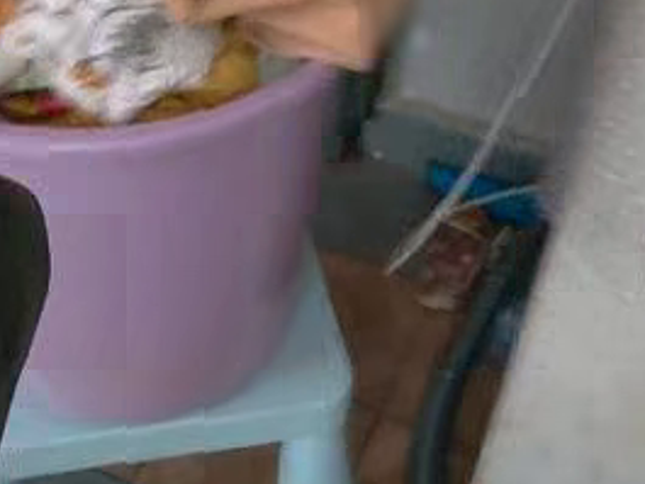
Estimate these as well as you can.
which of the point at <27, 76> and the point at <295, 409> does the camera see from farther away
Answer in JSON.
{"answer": "point at <295, 409>"}
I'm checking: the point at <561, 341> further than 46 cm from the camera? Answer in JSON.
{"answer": true}
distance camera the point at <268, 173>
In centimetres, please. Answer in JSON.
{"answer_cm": 53.0}
